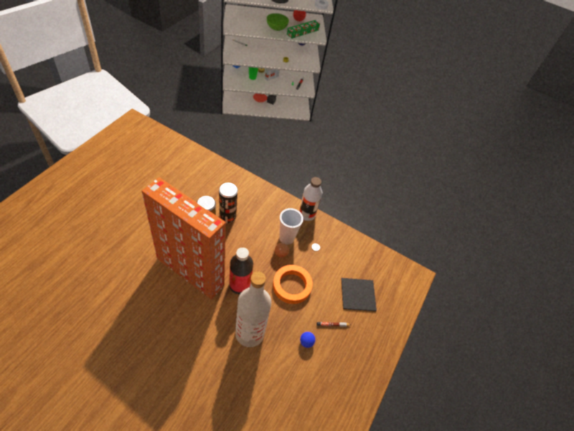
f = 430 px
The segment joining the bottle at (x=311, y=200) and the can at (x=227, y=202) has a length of 0.8 feet.
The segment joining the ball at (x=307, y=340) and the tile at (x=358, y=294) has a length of 0.7 feet.
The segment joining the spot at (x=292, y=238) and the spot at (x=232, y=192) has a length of 0.7 feet.
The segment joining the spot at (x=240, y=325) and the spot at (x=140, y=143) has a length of 2.6 feet.
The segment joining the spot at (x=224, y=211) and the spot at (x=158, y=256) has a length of 0.7 feet.
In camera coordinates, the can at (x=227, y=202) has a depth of 4.0 feet.
